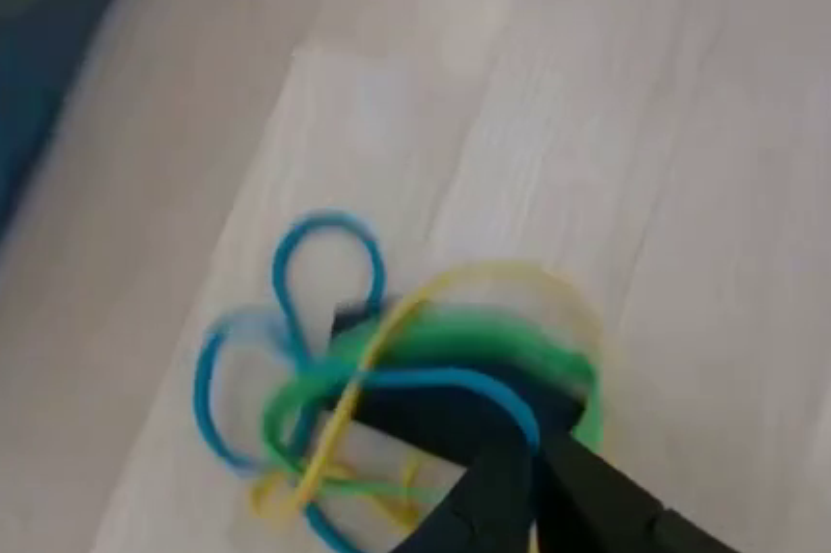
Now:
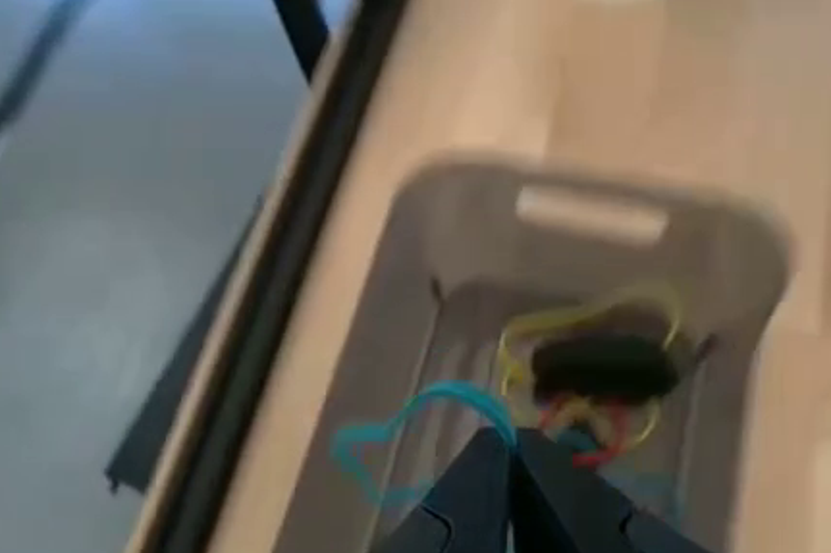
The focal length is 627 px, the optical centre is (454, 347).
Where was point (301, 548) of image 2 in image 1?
out of view
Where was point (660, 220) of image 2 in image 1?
out of view
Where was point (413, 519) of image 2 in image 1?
on the gripper
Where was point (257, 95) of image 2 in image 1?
out of view
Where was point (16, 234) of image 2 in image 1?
out of view
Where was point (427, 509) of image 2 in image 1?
on the gripper
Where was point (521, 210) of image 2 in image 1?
out of view
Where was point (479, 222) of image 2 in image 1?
out of view
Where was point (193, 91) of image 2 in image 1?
out of view
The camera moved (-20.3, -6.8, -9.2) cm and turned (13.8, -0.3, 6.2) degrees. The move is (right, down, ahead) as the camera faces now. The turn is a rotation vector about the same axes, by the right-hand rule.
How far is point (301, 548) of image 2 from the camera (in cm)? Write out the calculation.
In image 1: out of view, so can't triangulate
Estimated depth ≈ 26.3 cm
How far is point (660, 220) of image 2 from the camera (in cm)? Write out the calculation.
In image 1: out of view, so can't triangulate
Estimated depth ≈ 23.6 cm
